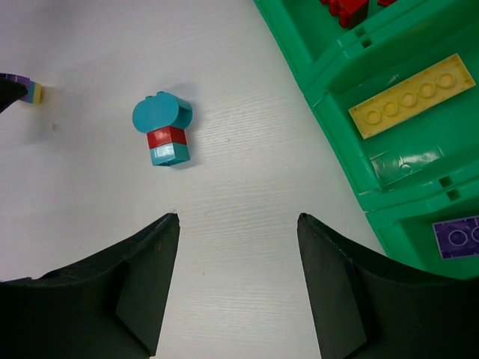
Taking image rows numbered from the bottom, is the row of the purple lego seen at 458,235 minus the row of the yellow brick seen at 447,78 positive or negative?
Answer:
negative
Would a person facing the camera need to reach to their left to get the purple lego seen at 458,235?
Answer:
yes
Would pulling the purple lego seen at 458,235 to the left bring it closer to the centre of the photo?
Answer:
yes
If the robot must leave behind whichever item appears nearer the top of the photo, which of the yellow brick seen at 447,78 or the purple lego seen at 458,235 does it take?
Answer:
the purple lego
